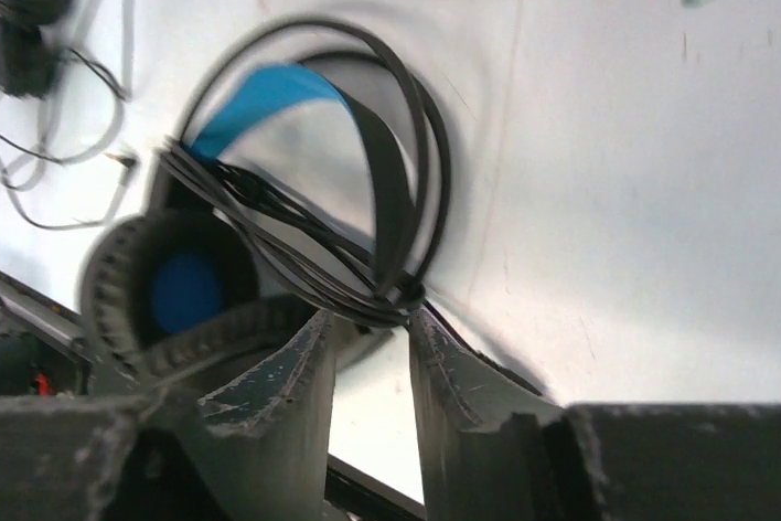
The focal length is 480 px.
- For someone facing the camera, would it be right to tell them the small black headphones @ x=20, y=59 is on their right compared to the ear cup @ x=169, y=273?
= yes
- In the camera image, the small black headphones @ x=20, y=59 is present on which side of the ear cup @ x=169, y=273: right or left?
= left
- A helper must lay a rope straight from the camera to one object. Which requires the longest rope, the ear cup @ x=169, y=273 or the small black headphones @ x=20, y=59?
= the small black headphones
